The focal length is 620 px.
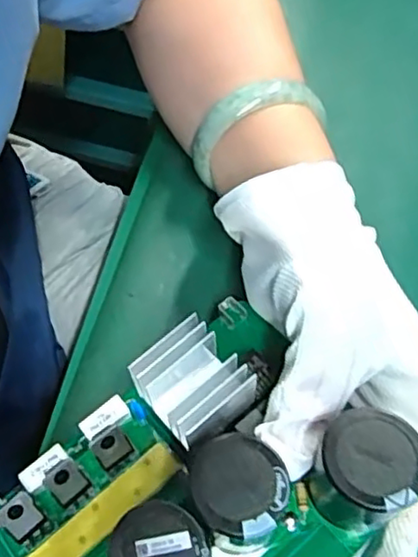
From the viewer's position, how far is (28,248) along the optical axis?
1.370ft

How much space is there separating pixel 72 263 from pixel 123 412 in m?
0.17

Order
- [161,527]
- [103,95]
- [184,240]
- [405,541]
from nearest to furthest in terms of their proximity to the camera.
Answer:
[161,527]
[405,541]
[184,240]
[103,95]

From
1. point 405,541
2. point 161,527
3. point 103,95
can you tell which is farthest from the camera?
point 103,95

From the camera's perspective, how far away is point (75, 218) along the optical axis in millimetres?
437

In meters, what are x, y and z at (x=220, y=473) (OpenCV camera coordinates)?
(0.003, 0.068, 0.223)

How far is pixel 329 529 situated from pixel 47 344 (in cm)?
23.3

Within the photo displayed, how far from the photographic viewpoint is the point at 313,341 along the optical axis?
0.822 ft

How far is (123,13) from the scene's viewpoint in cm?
34.7

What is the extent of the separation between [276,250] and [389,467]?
0.304 feet

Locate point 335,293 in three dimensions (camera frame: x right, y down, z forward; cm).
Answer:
(4.9, 0.6, 26.0)

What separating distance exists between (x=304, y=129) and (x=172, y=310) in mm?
110

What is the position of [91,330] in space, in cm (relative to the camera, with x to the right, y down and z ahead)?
(-6.1, 2.7, 31.4)

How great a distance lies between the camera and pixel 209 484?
22.0 cm

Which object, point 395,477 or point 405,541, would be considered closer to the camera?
point 395,477

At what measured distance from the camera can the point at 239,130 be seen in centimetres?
29.9

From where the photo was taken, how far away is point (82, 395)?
0.30 meters

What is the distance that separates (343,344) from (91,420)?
112 mm

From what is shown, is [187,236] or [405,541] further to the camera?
[187,236]

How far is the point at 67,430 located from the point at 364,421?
0.14 metres

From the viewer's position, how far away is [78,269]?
0.42m

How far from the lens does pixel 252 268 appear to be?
29.7cm
